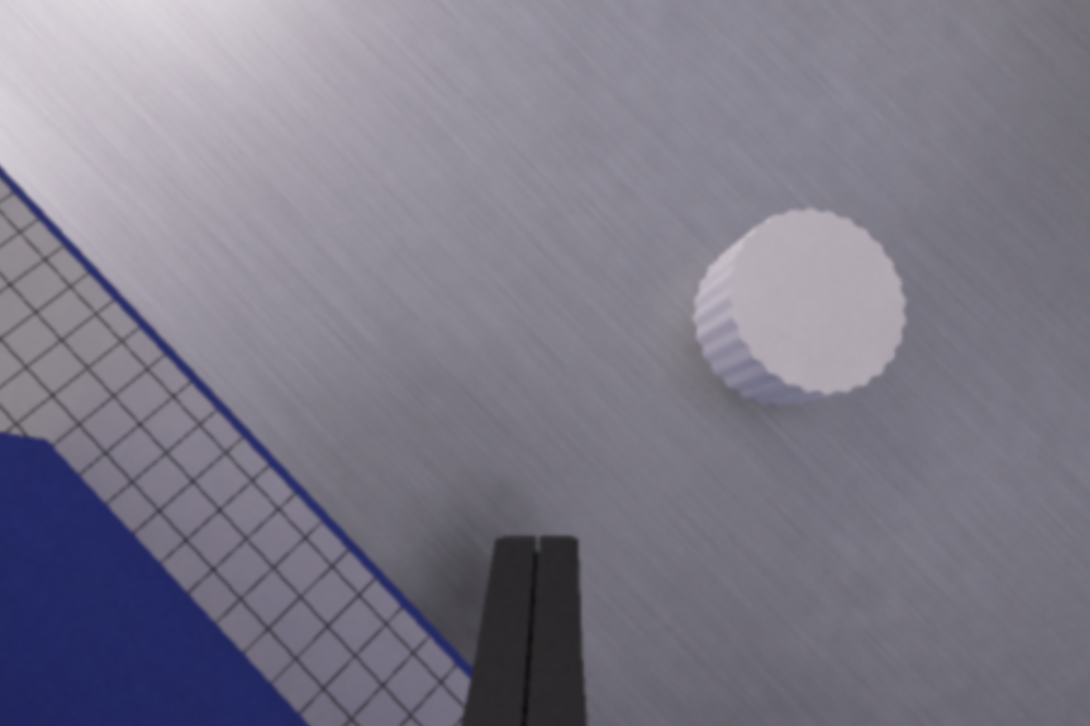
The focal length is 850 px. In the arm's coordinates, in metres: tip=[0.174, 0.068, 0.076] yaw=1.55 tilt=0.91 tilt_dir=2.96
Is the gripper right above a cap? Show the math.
Cap: pixel (799, 309)
Going straight down, the gripper lands at: (513, 546)
Gap right in the picture ~ 0.054 m
Gap up in the picture ~ 0.046 m
Picture right, in the arm's axes = (cos(yaw), sin(yaw)) = (cos(1.55), sin(1.55)) = (0.021, 1.000)
Picture up, in the arm's axes = (-sin(yaw), cos(yaw)) = (-1.000, 0.021)
Move = gap right * picture right + gap up * picture up = 0.054 * (0.021, 1.000) + 0.046 * (-1.000, 0.021) = (-0.045, 0.055) m
Target = tip + move = (0.174, 0.068) + (-0.045, 0.055) = (0.129, 0.123) m
Distance to move = sqrt((-0.045)**2 + 0.055**2) = 0.071 m
Lined up (within 0.02 m)? 0.071 >= 0.02, so no
